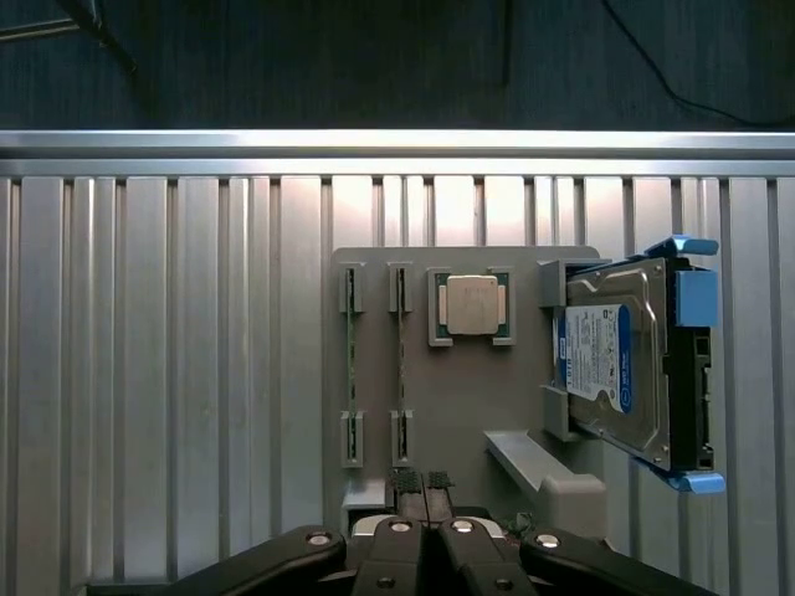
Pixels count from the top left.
Question: Please check if the square silver processor at 470,304's width goes beyond 25 mm. Return JSON.
Answer: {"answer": true}

Question: Which one is more distant from the lens: the square silver processor at 470,304 or the hard drive? Return JSON.
Answer: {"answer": "square silver processor"}

